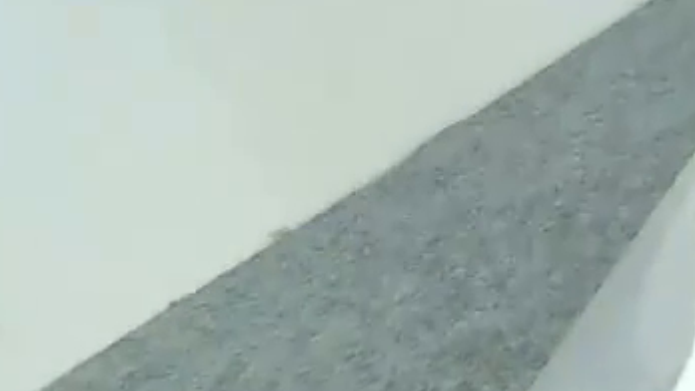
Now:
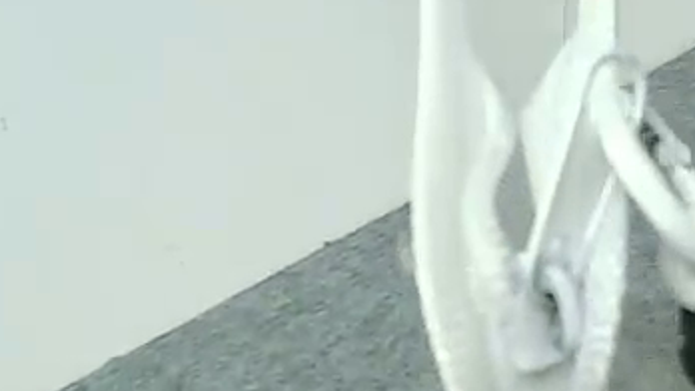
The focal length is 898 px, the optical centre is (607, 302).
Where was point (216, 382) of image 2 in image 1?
out of view
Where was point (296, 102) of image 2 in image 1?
[123, 162]
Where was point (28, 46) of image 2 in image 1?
out of view
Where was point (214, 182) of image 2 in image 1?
[40, 252]
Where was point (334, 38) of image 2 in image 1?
[158, 93]
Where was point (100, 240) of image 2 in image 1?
out of view
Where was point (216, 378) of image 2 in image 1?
out of view
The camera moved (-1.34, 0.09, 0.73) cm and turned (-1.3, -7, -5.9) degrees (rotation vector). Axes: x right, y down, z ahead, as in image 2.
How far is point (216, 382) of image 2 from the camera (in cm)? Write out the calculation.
Match in image 1: out of view, so can't triangulate
Estimated depth ≈ 37.0 cm
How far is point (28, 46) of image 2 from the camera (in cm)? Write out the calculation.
Match in image 1: out of view, so can't triangulate
Estimated depth ≈ 35.9 cm
